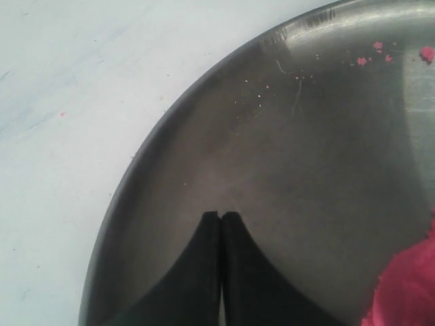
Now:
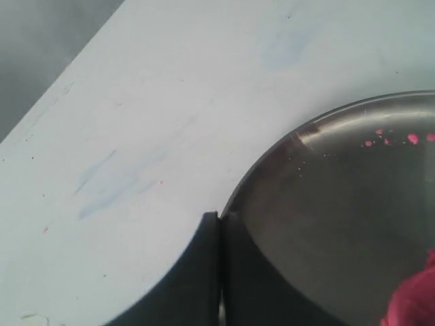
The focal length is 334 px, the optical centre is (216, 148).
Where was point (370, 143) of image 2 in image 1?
[363, 61]
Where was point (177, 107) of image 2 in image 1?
[101, 18]
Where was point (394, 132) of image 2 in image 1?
[398, 45]
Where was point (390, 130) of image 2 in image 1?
[394, 43]
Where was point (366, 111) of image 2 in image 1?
[362, 13]
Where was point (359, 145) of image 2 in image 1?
[348, 62]
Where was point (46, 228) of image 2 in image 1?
out of view
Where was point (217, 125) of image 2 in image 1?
[152, 40]
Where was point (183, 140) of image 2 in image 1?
[102, 60]
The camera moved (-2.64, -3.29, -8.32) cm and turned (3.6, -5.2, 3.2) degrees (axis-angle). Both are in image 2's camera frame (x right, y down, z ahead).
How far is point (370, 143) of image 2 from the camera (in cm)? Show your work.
Same point in image 1: (363, 61)
Lens distortion: small
With the camera's turn undone = (363, 61) rotated by (-3.6, 5.2, -3.2) degrees = (393, 71)
Shift in y = 71 - 143 = -72 px
Pixels from centre = 71 - 148 = -77 px
Depth = (focal length * move down - pixels from centre * move ahead) / shift = (334 * (-3.29) - (-77) * (-8.32)) / (-72) = (-1098.86 - 640.64) / (-72) = -1739.5 / (-72) = 24.2 cm
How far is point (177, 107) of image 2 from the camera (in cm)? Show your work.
Same point in image 1: (101, 18)
Lens distortion: small
With the camera's turn undone = (101, 18) rotated by (-3.6, 5.2, -3.2) degrees = (130, 50)
Shift in y = 50 - 107 = -57 px
Pixels from centre = 50 - 148 = -98 px
Depth = (focal length * move down - pixels from centre * move ahead) / shift = (334 * (-3.29) - (-98) * (-8.32)) / (-57) = (-1098.86 - 815.36) / (-57) = -1914.22 / (-57) = 33.6 cm
